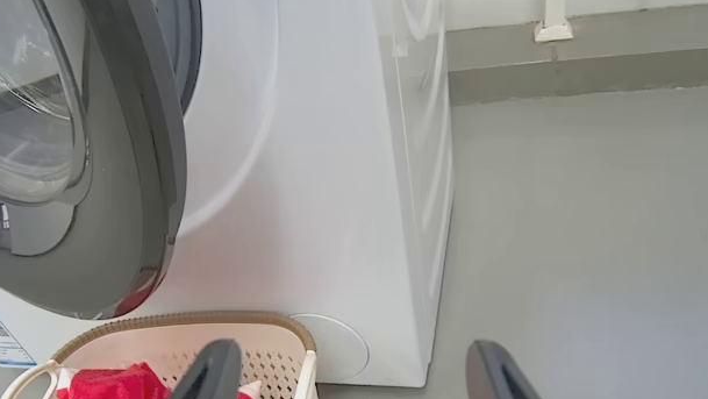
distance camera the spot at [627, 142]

38.3 inches.

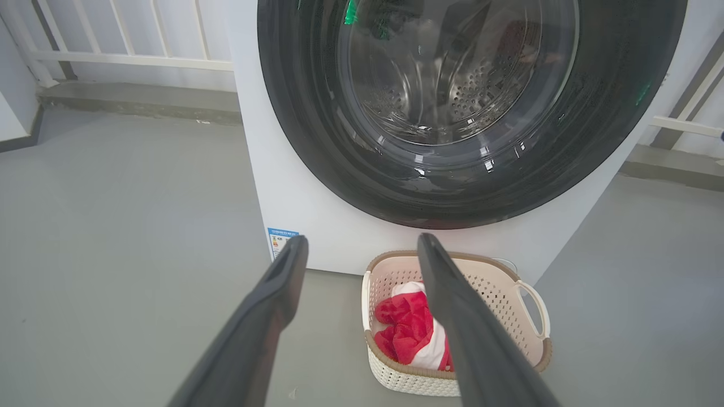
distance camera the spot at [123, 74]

50.1 inches.

